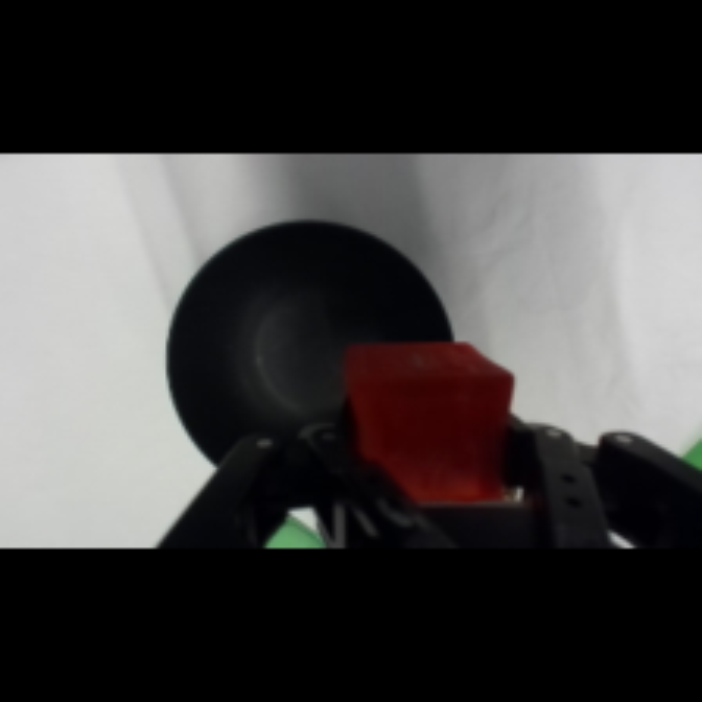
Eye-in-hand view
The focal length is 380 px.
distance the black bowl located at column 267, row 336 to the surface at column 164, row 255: 9.7 cm
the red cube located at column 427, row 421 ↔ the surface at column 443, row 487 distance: 2.5 cm
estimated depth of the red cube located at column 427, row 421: 12.9 cm
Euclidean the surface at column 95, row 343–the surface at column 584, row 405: 38.0 cm
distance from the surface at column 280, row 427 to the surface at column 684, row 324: 30.7 cm
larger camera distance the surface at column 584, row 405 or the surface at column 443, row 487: The surface at column 584, row 405
